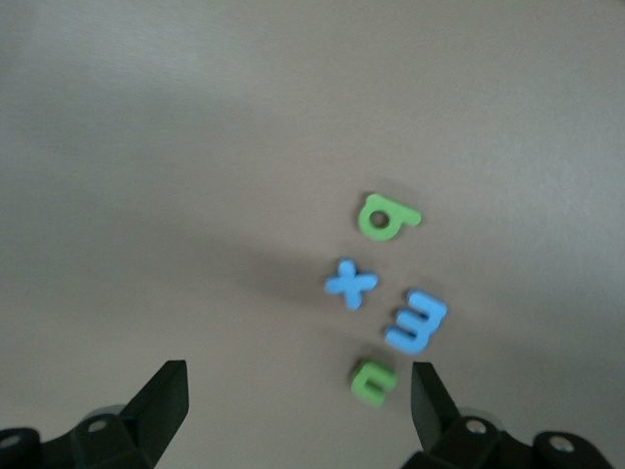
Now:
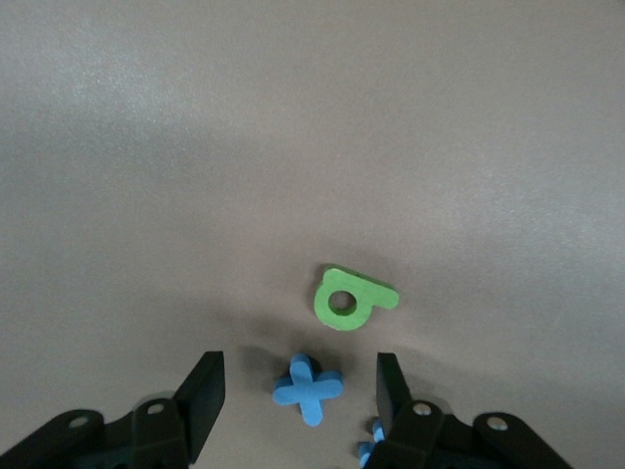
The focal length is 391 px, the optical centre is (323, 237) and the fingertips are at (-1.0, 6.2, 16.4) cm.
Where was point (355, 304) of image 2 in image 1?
[388, 221]
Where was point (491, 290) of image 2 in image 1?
[491, 215]
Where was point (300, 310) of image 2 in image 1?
[347, 225]
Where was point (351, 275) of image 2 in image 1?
[386, 200]
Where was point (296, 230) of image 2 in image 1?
[347, 165]
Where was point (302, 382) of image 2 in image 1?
[347, 277]
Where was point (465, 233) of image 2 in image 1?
[473, 172]
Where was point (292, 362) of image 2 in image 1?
[339, 263]
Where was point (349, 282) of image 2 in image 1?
[384, 205]
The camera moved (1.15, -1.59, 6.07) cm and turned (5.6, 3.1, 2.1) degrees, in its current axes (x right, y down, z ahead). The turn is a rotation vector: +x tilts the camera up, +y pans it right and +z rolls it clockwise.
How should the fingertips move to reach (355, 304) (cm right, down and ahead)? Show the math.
Match in image 1: (388, 221)
Lens distortion: small
With the camera's turn undone = (388, 221) rotated by (-5.6, -3.1, -2.1) degrees = (367, 257)
Disparity in y = 257 - 304 = -47 px
Pixels from centre = 257 - 237 = 20 px
Depth = (focal length × move down - pixels from centre × move ahead) / disparity = (391 × (-1.59) - 20 × 6.07) / (-47) = (-621.69 - 121.4) / (-47) = -743.09 / (-47) = 15.8 cm
Right of the camera = (x - centre x) × depth / focal length = (355 - 323) × 15.8 / 391 = 1.3 cm
Down from the camera = (y - centre y) × depth / focal length = (304 - 237) × 15.8 / 391 = 2.7 cm
Offset = (right, down, depth) - fingertips = (1.3, 2.7, 15.8) - (-1.0, 6.2, 16.4) = (2.3, -3.5, -0.6) cm
Would closing now pinch that exact spot? no
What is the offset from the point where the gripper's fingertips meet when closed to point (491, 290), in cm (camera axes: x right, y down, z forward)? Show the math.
Match in image 1: (491, 215)
Lens distortion: small
With the camera's turn undone = (491, 215) rotated by (-5.6, -3.1, -2.1) degrees = (466, 248)
Disparity in y = 248 - 290 = -42 px
Pixels from centre = 248 - 237 = 11 px
Depth = (focal length × move down - pixels from centre × move ahead) / disparity = (391 × (-1.59) - 11 × 6.07) / (-42) = (-621.69 - 66.77) / (-42) = -688.46 / (-42) = 16.4 cm
Right of the camera = (x - centre x) × depth / focal length = (491 - 323) × 16.4 / 391 = 7.0 cm
Down from the camera = (y - centre y) × depth / focal length = (290 - 237) × 16.4 / 391 = 2.2 cm
Offset = (right, down, depth) - fingertips = (7.0, 2.2, 16.4) - (-1.0, 6.2, 16.4) = (8.0, -4.0, 0.0) cm
Would closing now pinch that exact spot? no
